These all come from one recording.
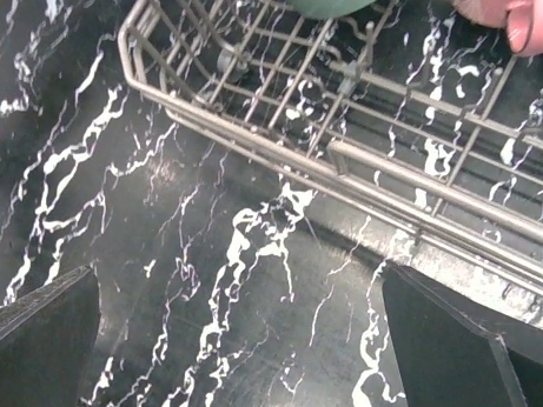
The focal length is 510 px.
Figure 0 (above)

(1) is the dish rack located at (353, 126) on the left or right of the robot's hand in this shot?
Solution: right
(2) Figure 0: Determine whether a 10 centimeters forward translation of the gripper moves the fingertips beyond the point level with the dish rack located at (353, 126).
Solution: No.
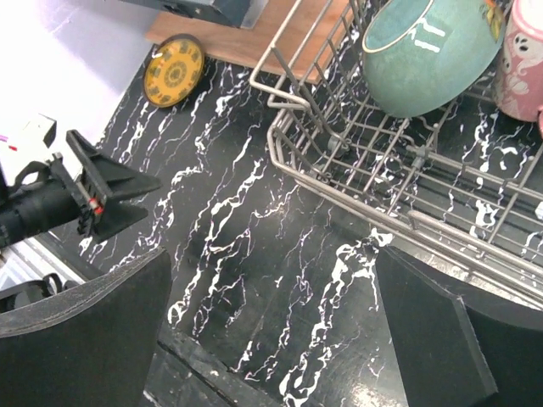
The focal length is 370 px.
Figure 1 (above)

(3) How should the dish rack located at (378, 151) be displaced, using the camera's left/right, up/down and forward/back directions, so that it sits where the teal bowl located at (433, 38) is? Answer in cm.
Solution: right by 2.8; up by 9.6; back by 9.9
